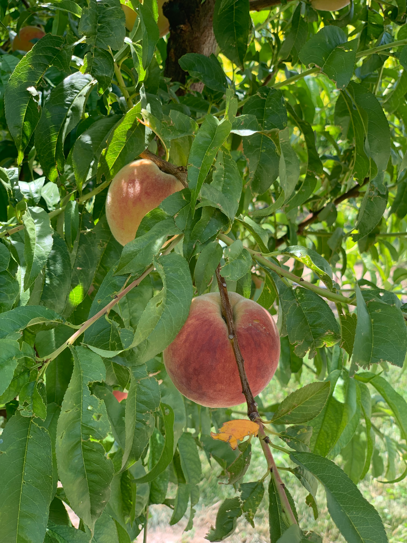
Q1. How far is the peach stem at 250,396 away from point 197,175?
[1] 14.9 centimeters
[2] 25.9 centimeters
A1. 1

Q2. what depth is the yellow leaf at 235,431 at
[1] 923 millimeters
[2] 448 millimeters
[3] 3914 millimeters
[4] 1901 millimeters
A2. 2

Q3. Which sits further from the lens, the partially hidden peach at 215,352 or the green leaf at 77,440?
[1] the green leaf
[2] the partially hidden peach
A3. 2

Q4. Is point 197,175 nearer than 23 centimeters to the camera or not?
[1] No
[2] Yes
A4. 1

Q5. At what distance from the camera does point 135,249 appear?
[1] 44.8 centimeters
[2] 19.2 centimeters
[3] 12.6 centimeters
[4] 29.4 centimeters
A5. 1

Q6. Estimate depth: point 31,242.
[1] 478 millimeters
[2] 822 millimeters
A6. 1

